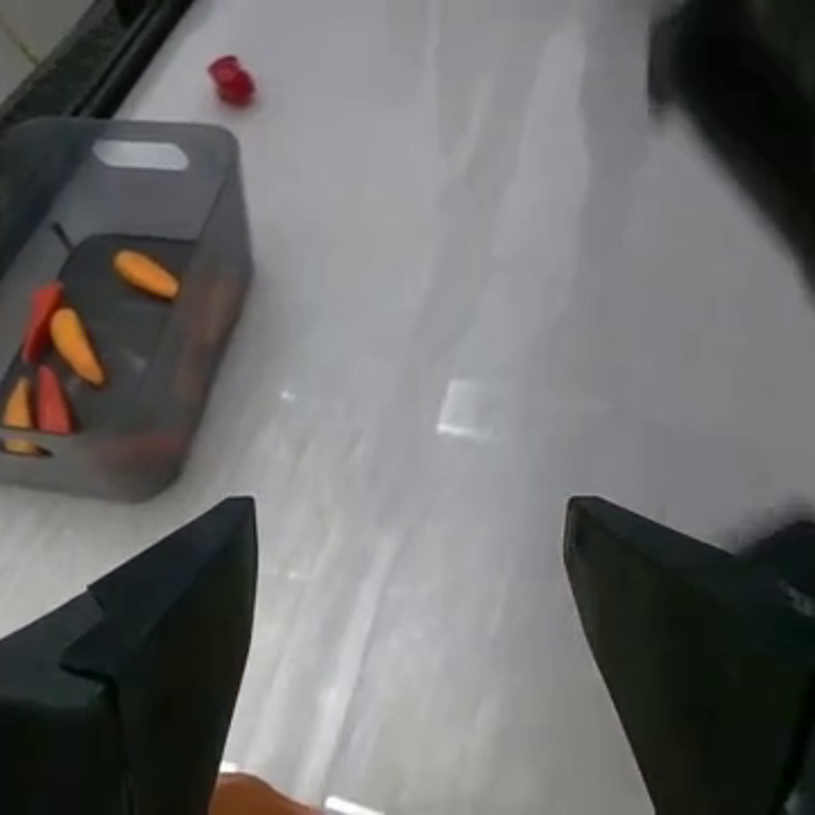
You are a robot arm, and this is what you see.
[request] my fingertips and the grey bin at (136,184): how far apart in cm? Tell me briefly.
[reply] approx 38.1 cm
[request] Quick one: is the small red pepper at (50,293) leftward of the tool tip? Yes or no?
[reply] Yes.
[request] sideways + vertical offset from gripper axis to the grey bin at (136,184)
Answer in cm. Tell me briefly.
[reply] It's 13.4 cm left and 3.6 cm up.
